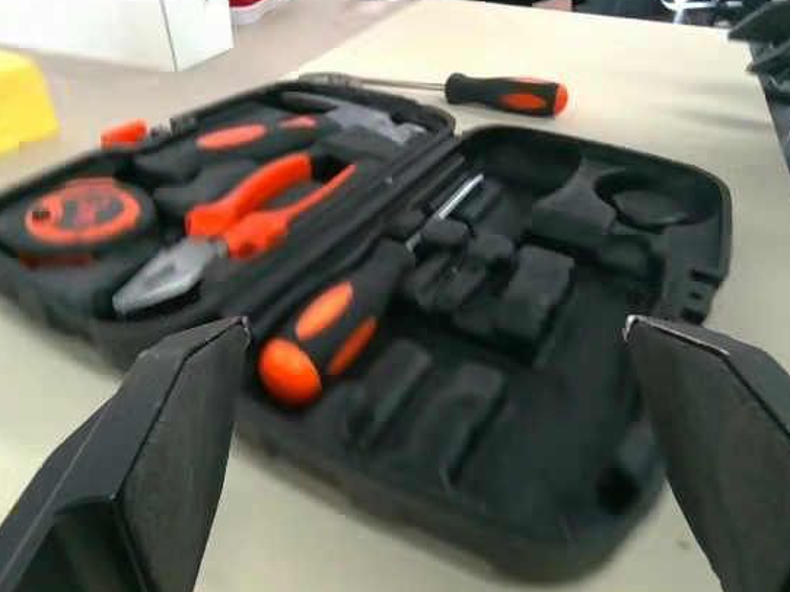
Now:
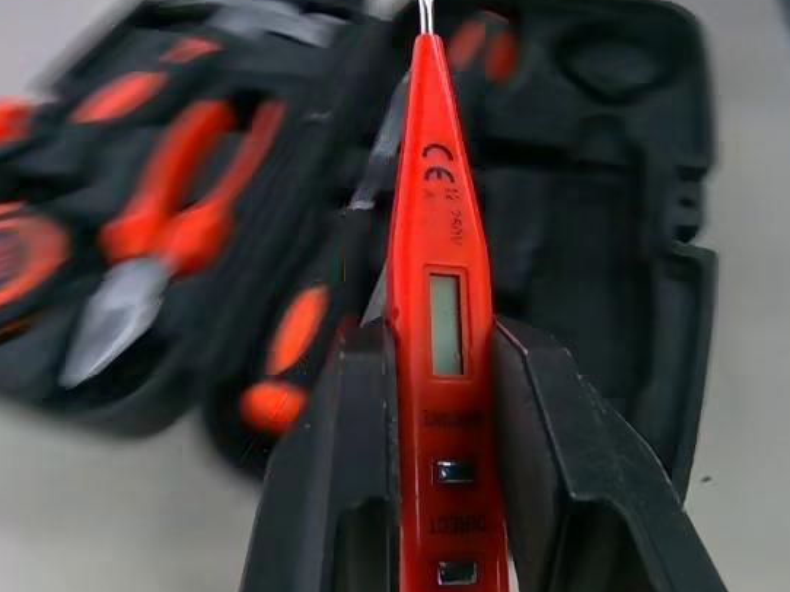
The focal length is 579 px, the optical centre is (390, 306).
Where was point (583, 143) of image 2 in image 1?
[612, 250]
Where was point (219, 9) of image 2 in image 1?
[330, 106]
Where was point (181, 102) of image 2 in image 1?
[280, 153]
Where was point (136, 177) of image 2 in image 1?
[225, 187]
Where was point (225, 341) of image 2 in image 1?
[259, 303]
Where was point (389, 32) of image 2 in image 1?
[464, 146]
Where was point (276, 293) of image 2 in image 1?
[314, 286]
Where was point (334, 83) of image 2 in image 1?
[409, 164]
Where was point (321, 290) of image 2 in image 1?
[355, 291]
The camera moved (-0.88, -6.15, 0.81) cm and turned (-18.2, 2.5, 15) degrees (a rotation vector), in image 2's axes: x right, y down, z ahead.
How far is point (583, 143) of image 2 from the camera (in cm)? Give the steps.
In image 1: (612, 250)
Lens distortion: small
Without the rotation = (612, 250) rotated by (18.2, -2.5, -15) degrees = (555, -4)
Disparity in y = -4 - 143 = -147 px
Pixels from centre = -4 - 306 = -310 px
Depth = (focal length * move down - pixels from centre * move ahead) / disparity = (579 * (-6.15) - (-310) * 0.81) / (-147) = (-3560.85 - (-251.1)) / (-147) = -3309.75 / (-147) = 22.5 cm
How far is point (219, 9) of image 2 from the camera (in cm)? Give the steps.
In image 1: (330, 106)
Lens distortion: small
Without the rotation = (330, 106) rotated by (18.2, -2.5, -15) degrees = (205, -102)
Disparity in y = -102 - 9 = -111 px
Pixels from centre = -102 - 306 = -408 px
Depth = (focal length * move down - pixels from centre * move ahead) / disparity = (579 * (-6.15) - (-408) * 0.81) / (-111) = (-3560.85 - (-330.48)) / (-111) = -3230.37 / (-111) = 29.1 cm
